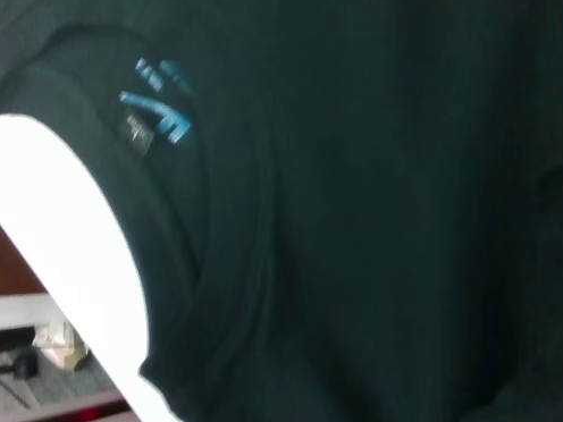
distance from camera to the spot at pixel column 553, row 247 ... 20 cm
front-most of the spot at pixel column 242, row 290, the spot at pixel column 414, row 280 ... the spot at pixel column 414, row 280
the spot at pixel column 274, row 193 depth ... 25 cm
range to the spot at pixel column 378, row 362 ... 23 cm
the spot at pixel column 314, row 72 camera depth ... 24 cm
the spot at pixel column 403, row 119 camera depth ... 22 cm
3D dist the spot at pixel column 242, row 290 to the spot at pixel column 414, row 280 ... 7 cm
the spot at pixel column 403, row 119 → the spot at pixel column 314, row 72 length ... 4 cm
